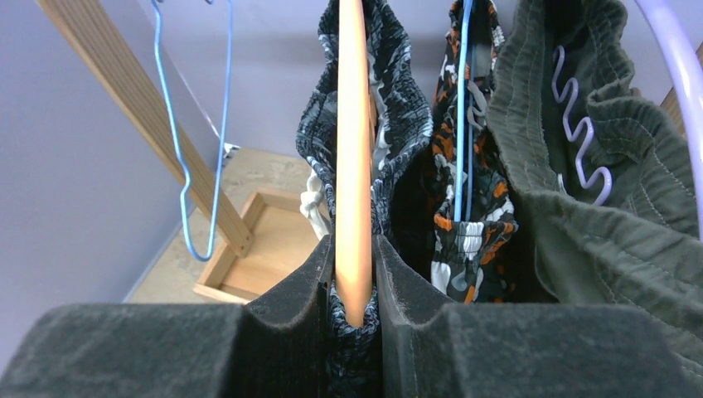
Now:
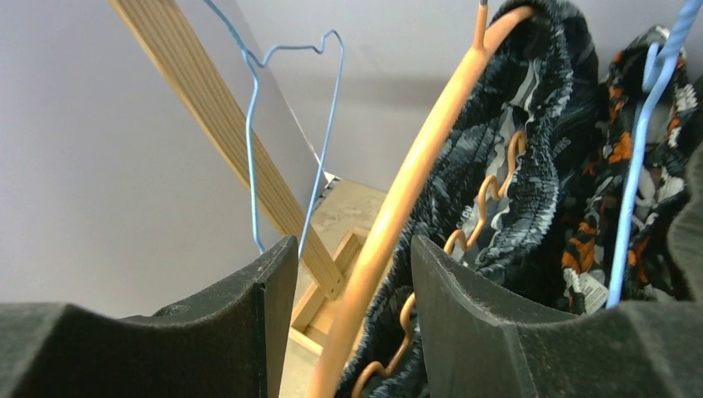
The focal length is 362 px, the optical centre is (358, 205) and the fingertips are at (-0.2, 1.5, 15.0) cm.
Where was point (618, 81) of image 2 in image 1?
[455, 25]
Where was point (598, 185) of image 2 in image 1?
[450, 102]
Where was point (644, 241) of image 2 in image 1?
[483, 138]
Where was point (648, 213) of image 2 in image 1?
[484, 120]
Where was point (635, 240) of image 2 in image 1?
[477, 137]
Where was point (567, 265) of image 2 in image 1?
[437, 152]
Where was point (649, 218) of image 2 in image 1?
[484, 122]
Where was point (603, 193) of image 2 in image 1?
[452, 104]
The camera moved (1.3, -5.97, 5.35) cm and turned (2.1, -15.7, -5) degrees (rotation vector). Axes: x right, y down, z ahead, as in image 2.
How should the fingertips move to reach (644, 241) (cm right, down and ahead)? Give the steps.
In image 1: (483, 138)
Lens distortion: small
Corrected for the turn = (483, 138) rotated by (-2.1, 15.7, 5) degrees = (614, 160)
Parallax in y = 160 − 241 = -81 px
Pixels from centre = 160 − 205 = -45 px
Depth = (focal length × move down − pixels from centre × move ahead) ÷ parallax = (362 × (-5.97) − (-45) × 5.35) ÷ (-81) = (-2161.14 − (-240.75)) ÷ (-81) = -1920.39 ÷ (-81) = 23.7 cm
Right of the camera ≈ 19.1 cm
Down from the camera ≈ 2.4 cm
Offset = (right, down, depth) − fingertips = (19.1, 2.4, 23.7) − (-0.2, 1.5, 15.0) = (19.3, 0.9, 8.7) cm
Would closing now pinch that exact spot? no
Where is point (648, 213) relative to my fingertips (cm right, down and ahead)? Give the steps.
In image 1: (484, 120)
Lens distortion: small
Corrected for the turn = (484, 120) rotated by (-2.1, 15.7, 5) degrees = (617, 140)
Parallax in y = 140 − 213 = -73 px
Pixels from centre = 140 − 205 = -65 px
Depth = (focal length × move down − pixels from centre × move ahead) ÷ parallax = (362 × (-5.97) − (-65) × 5.35) ÷ (-73) = (-2161.14 − (-347.75)) ÷ (-73) = -1813.39 ÷ (-73) = 24.8 cm
Right of the camera ≈ 20.2 cm
Down from the camera ≈ 0.6 cm
Offset = (right, down, depth) − fingertips = (20.2, 0.6, 24.8) − (-0.2, 1.5, 15.0) = (20.4, -0.9, 9.8) cm
Would closing now pinch that exact spot? no
